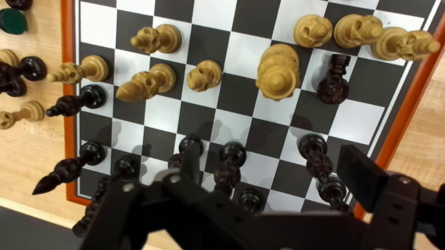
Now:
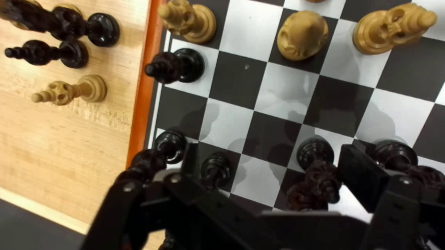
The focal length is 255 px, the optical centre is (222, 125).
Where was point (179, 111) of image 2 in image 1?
[94, 128]
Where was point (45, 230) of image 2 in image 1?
[14, 219]
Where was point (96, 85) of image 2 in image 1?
[34, 109]
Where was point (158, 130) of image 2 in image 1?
[82, 141]
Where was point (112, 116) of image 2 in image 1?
[51, 130]
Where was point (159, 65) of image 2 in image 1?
[57, 108]
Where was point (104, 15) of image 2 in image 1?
[32, 58]
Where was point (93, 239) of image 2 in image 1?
on the gripper
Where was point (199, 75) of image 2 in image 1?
[103, 102]
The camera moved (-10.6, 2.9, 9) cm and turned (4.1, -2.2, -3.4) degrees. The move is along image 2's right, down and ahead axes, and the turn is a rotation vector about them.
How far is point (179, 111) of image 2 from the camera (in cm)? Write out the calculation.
Same point in image 1: (94, 128)
Lens distortion: small
Corrected for the turn = (94, 128) rotated by (-4.1, 2.2, 3.4) degrees = (105, 139)
Shift in x = 105 - 179 = -74 px
Pixels from centre = 105 - 222 = -117 px
Depth = (focal length * move right - pixels from centre * move ahead) / shift = (255 * (-10.6) - (-117) * 9) / (-74) = (-2703 - (-1053)) / (-74) = -1650 / (-74) = 22.3 cm
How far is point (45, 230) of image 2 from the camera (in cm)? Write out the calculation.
Same point in image 1: (14, 219)
Lens distortion: small
Corrected for the turn = (14, 219) rotated by (-4.1, 2.2, 3.4) degrees = (19, 225)
Shift in x = 19 - 45 = -26 px
Pixels from centre = 19 - 222 = -203 px
Depth = (focal length * move right - pixels from centre * move ahead) / shift = (255 * (-10.6) - (-203) * 9) / (-26) = (-2703 - (-1827)) / (-26) = -876 / (-26) = 33.7 cm
